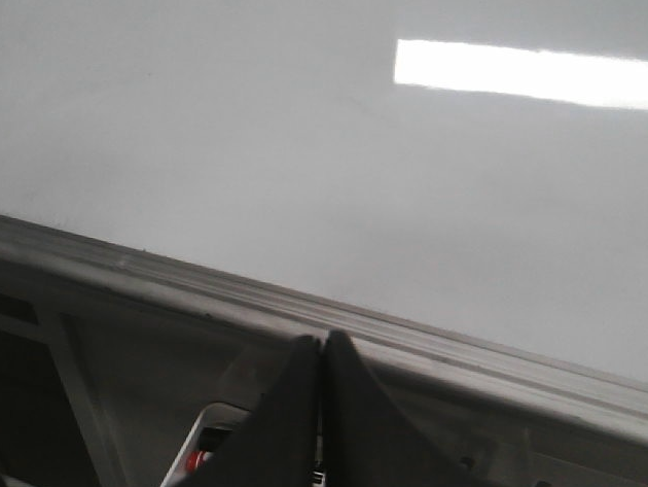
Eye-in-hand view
Operator: Need depth of point (558, 154) from the camera. In m, please. Reply in plain English.
Robot: The depth is 0.185 meters.
Operator: Find the distance between point (311, 298) and the camera. In m, please. Reply in plain English.
Robot: It's 0.196 meters away.
Operator: What distance is there between point (558, 154) and point (559, 324)? In m, please. Reply in plain English.
Robot: About 0.061 meters apart.
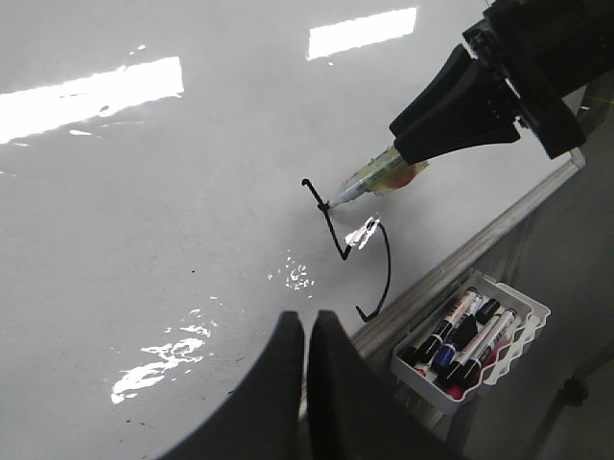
Operator: Need depth of point (311, 116) from the camera. In m, please. Reply in plain English.
Robot: The depth is 0.386 meters.
Operator: Find the distance between point (374, 246) and the camera. In m, please. Reply in plain English.
Robot: It's 0.381 meters away.
Operator: What distance is there between point (394, 210) and point (358, 444)? In m, please. Reply in plain English.
Robot: About 0.351 meters apart.
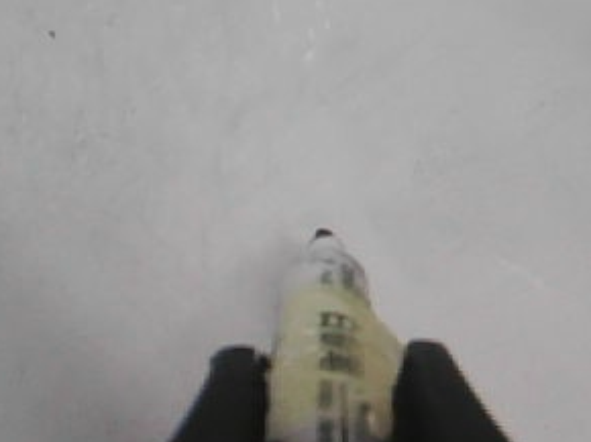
Operator: Need depth of point (406, 275) from the camera. In m, please. Reply in plain English.
Robot: The depth is 0.218 meters.
Operator: Find the distance between point (245, 80) and the camera. In m, please. Reply in plain English.
Robot: It's 0.237 meters away.
Operator: What distance is there between point (39, 76) and point (174, 208)? In m, please. Reply in plain English.
Robot: About 0.054 meters apart.
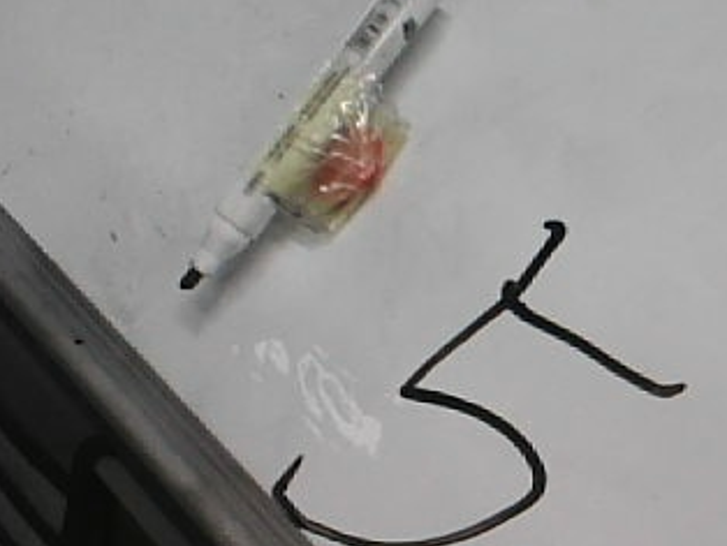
Operator: Need depth of point (378, 410) from the camera. In m, please. Reply in plain English.
Robot: The depth is 0.334 meters.
Operator: Find the distance between point (410, 357) and the camera. In m, please. Reply in plain English.
Robot: It's 0.336 meters away.
Operator: What distance is there between point (348, 473) and point (410, 357)? In m, please. Reply in plain English.
Robot: About 0.038 meters apart.
